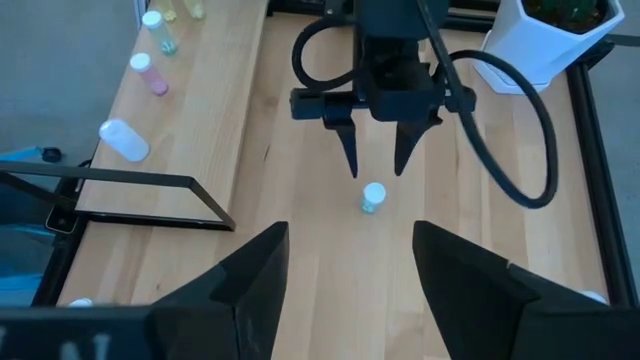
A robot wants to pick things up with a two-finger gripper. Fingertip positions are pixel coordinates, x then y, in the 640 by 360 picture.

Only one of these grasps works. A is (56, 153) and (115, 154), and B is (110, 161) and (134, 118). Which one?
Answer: B

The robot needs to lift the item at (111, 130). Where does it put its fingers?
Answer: [[108, 155], [141, 126]]

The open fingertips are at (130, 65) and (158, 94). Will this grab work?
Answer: Yes

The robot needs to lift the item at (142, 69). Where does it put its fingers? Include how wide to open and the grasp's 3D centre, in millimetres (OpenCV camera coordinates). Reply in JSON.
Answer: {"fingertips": [[134, 84], [165, 67]], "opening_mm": 47, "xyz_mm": [-236, -142, 445]}

